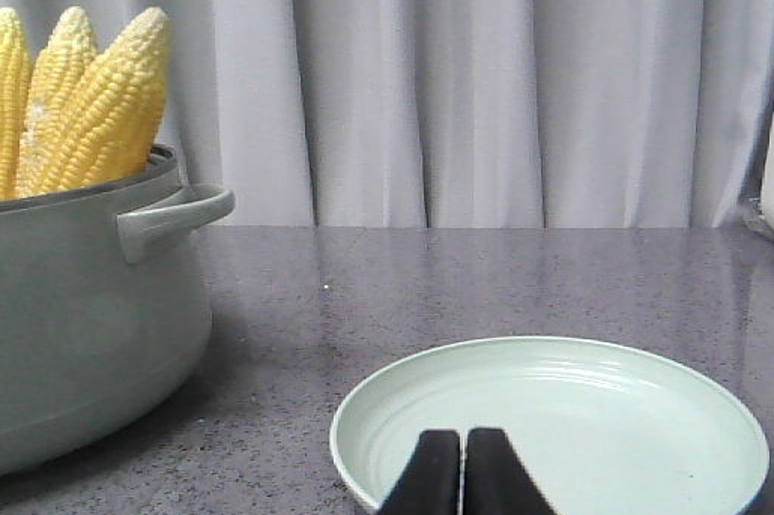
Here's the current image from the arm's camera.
Prompt: What's the range from the camera to the white plate (inches)? Tell me briefly.
Response: About 13.9 in from the camera.

Prompt: does the pot fall within 20 in of gripper tips
(Y/N)
Response: Y

Prompt: For the corn seen at <68, 54>, what's the left/right correction for the gripper (inches)? Tell me briefly.
Response: Something like 9.0 in left.

